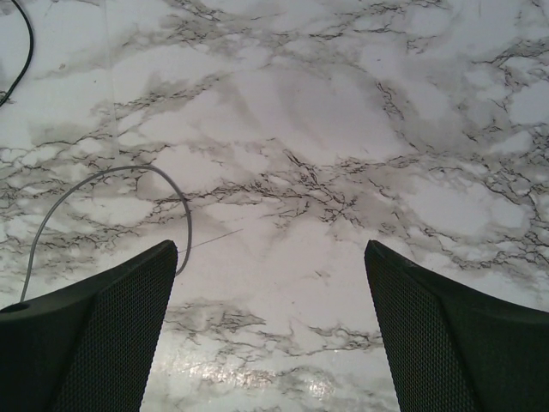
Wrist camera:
1. distance from camera to the spot at pixel (288, 49)? Measure in centimetres. Digits only.
30.4
2. At what distance from the camera does the spot at pixel (520, 233) appear? Measure in centimetres. Digits only.
30.3
3. Estimate the distance between the camera and the spot at pixel (321, 299). Measure in centimetres. Digits only.
30.4
4. Looking at this photo, what's the depth of the spot at pixel (51, 257)? Measure in centimetres. Digits only.
30.5
